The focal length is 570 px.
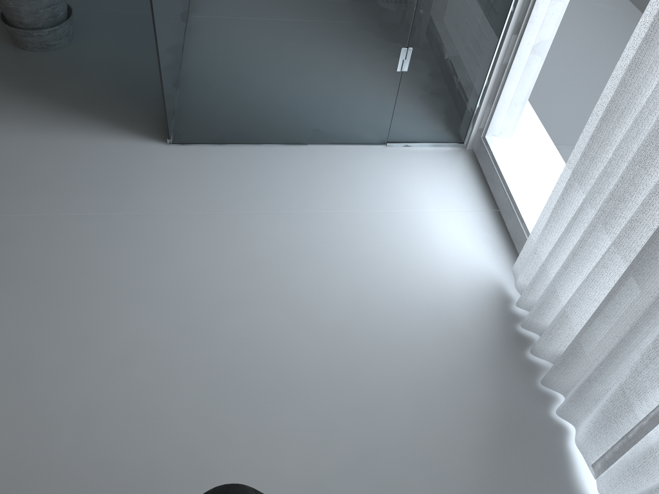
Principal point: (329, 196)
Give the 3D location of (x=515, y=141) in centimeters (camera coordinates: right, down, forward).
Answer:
(67, -20, 206)

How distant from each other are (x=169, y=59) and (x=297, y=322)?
0.96 m

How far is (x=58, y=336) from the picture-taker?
5.11 feet

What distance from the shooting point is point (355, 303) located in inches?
68.1

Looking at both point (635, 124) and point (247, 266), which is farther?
point (247, 266)

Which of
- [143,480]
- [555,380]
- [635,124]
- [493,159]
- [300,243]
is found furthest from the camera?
[493,159]

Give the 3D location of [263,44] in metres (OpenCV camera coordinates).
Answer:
(-0.22, -0.51, 1.90)

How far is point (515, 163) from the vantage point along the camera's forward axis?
2.06 meters

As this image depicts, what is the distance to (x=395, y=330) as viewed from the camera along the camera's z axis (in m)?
1.68

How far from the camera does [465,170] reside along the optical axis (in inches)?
87.4

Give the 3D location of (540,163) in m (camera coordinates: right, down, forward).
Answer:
(0.70, -0.11, 1.88)

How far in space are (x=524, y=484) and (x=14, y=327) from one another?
4.59 ft

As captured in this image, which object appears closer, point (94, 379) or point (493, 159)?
point (94, 379)

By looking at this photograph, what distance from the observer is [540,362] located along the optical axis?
5.40 feet

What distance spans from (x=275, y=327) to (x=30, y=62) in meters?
1.68

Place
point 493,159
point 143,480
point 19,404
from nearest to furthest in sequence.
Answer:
point 143,480 → point 19,404 → point 493,159

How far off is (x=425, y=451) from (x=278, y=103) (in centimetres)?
125

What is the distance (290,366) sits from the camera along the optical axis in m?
1.56

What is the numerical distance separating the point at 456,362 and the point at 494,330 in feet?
0.58

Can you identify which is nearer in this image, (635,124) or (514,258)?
(635,124)

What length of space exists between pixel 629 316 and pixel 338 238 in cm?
91

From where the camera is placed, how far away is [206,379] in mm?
1512

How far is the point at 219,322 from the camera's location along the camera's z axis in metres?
1.64
